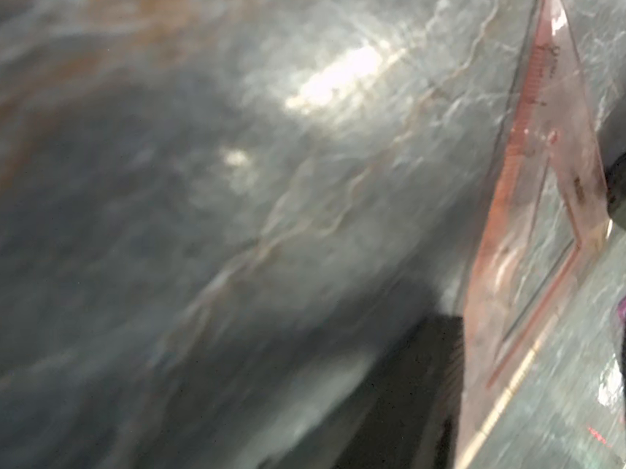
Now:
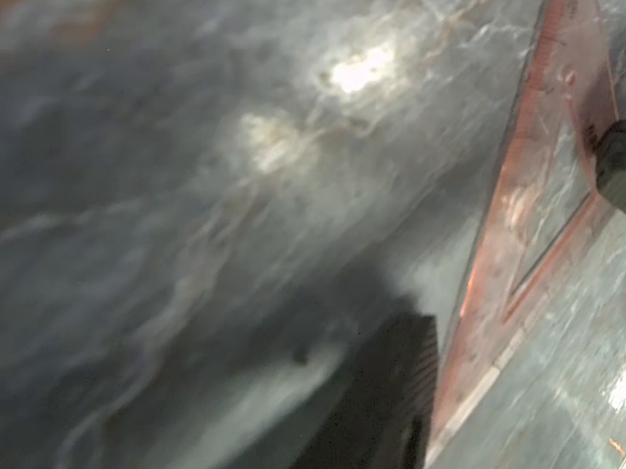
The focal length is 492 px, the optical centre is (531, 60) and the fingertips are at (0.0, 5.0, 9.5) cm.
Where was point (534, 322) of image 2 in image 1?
[519, 379]
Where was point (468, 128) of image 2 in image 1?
[443, 204]
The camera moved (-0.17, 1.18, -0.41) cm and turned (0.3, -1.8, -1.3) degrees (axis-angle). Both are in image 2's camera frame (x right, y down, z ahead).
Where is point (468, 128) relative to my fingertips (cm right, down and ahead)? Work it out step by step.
Same point in image 1: (443, 204)
Lens distortion: small
Corrected for the turn = (443, 204) rotated by (-0.3, 1.8, 1.3) degrees = (455, 204)
Shift in y = 204 - 128 = 76 px
Pixels from centre = 204 - 60 = 144 px
Depth = (focal length * move down - pixels from centre * move ahead) / shift = (492 * 1.18 - 144 * (-0.41)) / 76 = (580.56 - (-59.04)) / 76 = 639.6 / 76 = 8.4 cm
Right of the camera = (x - centre x) * depth / focal length = (468 - 531) * 8.4 / 492 = -1.1 cm
Down from the camera = (y - centre y) * depth / focal length = (128 - 60) * 8.4 / 492 = 1.2 cm
Offset = (right, down, depth) - fingertips = (-1.1, 1.2, 8.4) - (0.0, 5.0, 9.5) = (-1.1, -3.8, -1.1) cm
Would the fingertips close on that exact spot? no
